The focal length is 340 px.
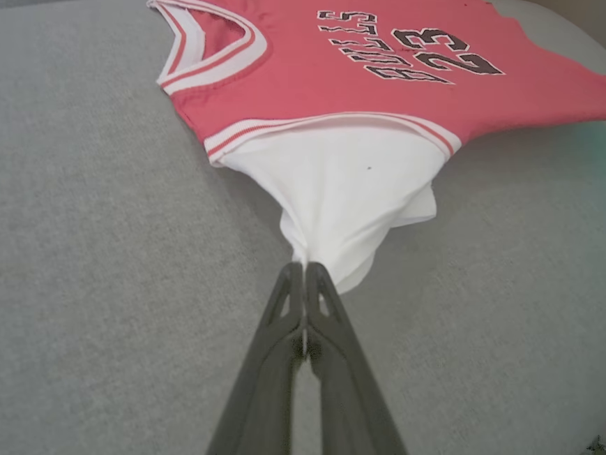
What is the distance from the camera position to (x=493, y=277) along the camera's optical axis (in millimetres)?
227

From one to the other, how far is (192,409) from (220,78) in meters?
0.208

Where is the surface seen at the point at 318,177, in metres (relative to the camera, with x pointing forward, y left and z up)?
(0.157, -0.007, 0.023)

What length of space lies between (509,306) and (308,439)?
0.158 meters

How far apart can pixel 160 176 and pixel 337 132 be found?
105 mm

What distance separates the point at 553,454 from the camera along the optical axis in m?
0.195

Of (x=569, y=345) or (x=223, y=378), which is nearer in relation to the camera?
(x=223, y=378)

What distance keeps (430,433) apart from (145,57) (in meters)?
0.307

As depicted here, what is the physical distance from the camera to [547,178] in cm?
28.9

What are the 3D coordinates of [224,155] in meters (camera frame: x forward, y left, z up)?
(0.184, 0.042, 0.038)

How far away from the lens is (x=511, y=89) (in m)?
0.304

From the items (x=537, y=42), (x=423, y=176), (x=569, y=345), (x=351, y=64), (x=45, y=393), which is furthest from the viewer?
(x=537, y=42)

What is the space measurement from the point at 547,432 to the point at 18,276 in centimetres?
30.7

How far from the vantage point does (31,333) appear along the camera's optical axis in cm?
14.6

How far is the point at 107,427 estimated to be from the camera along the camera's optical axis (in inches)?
5.41

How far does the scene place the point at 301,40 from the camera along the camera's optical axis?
0.967 ft

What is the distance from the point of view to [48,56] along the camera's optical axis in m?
0.234

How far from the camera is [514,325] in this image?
21.7 centimetres

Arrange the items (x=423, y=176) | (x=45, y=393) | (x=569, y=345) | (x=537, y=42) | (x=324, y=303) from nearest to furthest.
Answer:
(x=324, y=303), (x=45, y=393), (x=423, y=176), (x=569, y=345), (x=537, y=42)

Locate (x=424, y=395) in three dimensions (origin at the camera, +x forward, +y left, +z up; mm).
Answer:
(181, -66, -92)

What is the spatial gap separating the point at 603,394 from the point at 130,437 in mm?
299

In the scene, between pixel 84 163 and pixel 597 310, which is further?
pixel 597 310

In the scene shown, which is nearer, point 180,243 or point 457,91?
point 180,243
